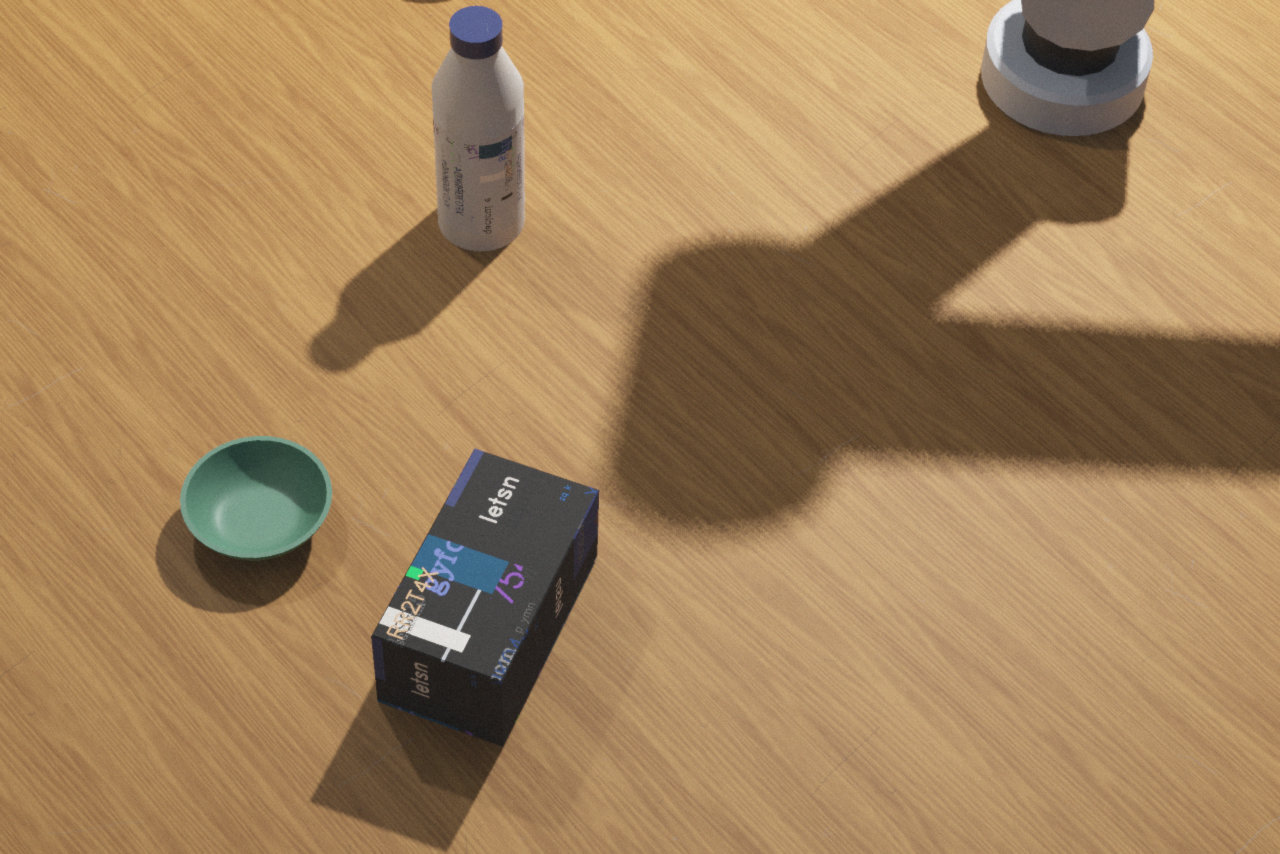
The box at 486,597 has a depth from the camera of 1.32 m.
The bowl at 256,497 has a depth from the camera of 1.43 m.
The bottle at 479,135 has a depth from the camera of 1.47 m.
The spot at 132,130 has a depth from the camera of 1.60 m.
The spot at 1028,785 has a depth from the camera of 1.33 m.
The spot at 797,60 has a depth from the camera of 1.66 m.
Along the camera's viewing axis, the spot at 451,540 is 1.34 m out.
